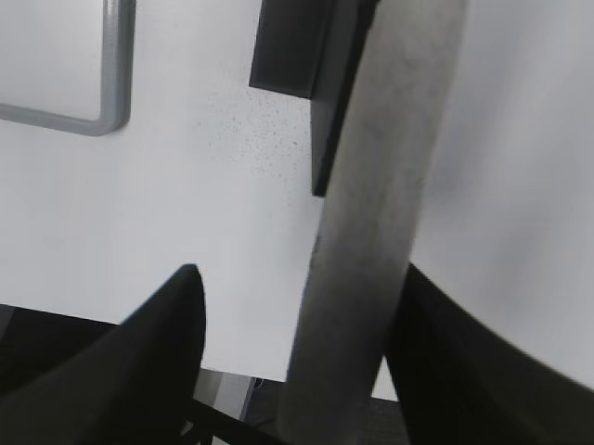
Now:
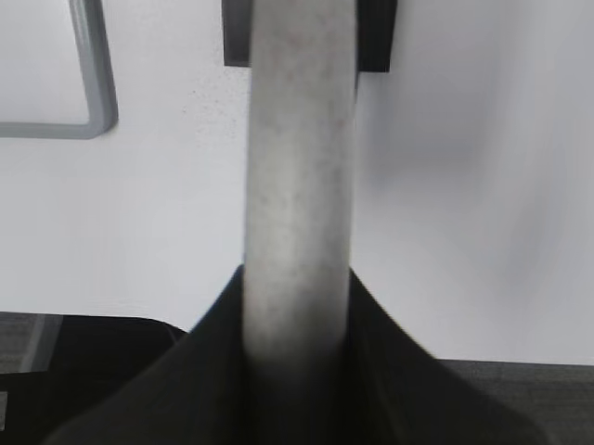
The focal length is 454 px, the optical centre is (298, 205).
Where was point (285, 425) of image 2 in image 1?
moved
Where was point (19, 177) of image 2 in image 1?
[12, 163]
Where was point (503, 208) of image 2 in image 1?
[496, 264]
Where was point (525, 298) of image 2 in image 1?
hidden
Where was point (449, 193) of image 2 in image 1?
[447, 242]
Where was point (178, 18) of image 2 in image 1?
[210, 31]
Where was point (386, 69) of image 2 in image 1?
hidden
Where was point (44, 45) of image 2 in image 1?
[64, 35]
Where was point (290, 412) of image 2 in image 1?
moved
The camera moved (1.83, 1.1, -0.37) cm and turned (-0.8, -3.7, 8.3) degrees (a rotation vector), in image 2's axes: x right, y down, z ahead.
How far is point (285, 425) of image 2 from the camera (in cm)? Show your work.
In image 1: it moved, so can't triangulate
Estimated depth: about 8.1 cm
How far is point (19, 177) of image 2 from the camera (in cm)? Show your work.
In image 1: (12, 163)
Lens distortion: small
With the camera's turn undone = (12, 163) rotated by (0.8, 3.7, -8.3) degrees = (48, 196)
Shift in x = 48 - 19 = 29 px
Pixels from centre = 48 - 298 = -250 px
Depth = (focal length * move right - pixels from centre * move ahead) / shift = (454 * 1.83 - (-250) * (-0.37)) / 29 = (830.82 - 92.5) / 29 = 738.32 / 29 = 25.5 cm
